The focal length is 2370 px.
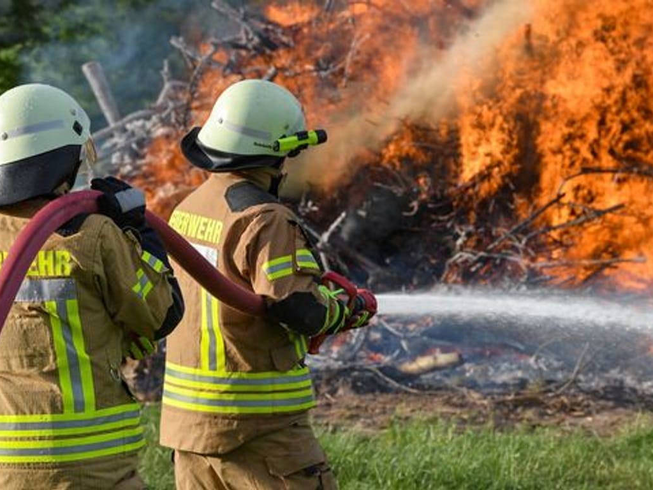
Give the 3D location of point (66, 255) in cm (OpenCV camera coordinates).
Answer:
(-67, 3, 613)

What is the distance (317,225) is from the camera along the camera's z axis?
16.3m

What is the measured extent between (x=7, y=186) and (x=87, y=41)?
15488mm

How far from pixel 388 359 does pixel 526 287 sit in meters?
1.23

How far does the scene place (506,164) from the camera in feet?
51.4

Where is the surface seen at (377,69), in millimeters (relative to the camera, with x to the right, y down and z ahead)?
(350, -1194, 16185)

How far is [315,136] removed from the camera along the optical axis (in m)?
7.93

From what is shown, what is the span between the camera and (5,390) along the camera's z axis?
6.27m

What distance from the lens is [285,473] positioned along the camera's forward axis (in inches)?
299

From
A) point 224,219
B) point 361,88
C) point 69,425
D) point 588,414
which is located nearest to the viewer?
point 69,425

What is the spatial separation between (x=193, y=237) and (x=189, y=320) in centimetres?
28

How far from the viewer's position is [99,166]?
16.8 m

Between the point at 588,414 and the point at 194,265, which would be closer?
the point at 194,265

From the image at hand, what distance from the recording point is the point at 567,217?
15.5m

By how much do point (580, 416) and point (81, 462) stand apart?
7119 mm

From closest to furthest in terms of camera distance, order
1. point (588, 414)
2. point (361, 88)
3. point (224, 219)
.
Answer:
1. point (224, 219)
2. point (588, 414)
3. point (361, 88)

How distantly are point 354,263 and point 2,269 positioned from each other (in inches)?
404

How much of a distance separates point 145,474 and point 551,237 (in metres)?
4.96

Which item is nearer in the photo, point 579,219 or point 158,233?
point 158,233

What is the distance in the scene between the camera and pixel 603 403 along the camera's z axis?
43.6ft

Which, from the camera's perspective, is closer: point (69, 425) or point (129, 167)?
point (69, 425)

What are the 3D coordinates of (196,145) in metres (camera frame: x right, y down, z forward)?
(-0.45, -0.34, 8.17)

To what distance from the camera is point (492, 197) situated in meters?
15.7
